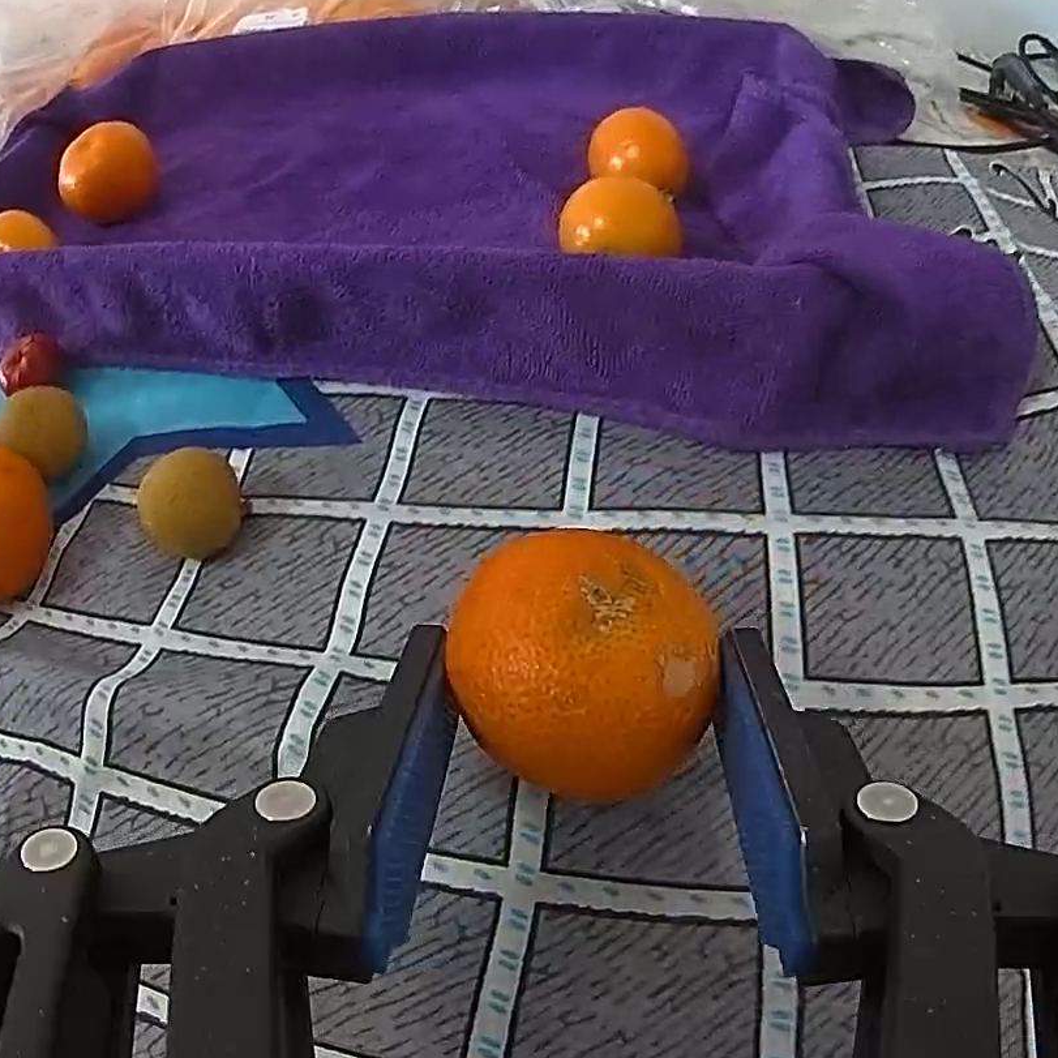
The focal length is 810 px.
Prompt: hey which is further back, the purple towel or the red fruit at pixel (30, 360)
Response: the purple towel

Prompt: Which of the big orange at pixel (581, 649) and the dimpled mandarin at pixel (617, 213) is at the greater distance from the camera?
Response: the dimpled mandarin

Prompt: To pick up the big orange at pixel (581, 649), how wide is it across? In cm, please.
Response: approx. 3.8 cm

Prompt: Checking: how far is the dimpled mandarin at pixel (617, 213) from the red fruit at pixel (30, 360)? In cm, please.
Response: approx. 17.4 cm

